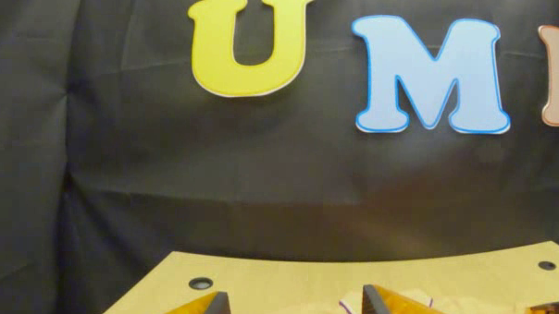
In terms of distance to the camera, which is greater: point (189, 222) or the tabletop near (293, 275)?
Point (189, 222) is deeper.
Between point (63, 207) and point (287, 14), which is further from where the shot was taken?
I'd go with point (63, 207).
is the camera less than 40 centimeters away from point (329, 12)
True or false?
False
Which would the camera see as farther away: point (521, 307) or point (172, 23)?
Point (172, 23) is farther.
What depth does the camera see point (134, 32) at? Use cm.
It's roughly 85.0 centimeters from the lens.
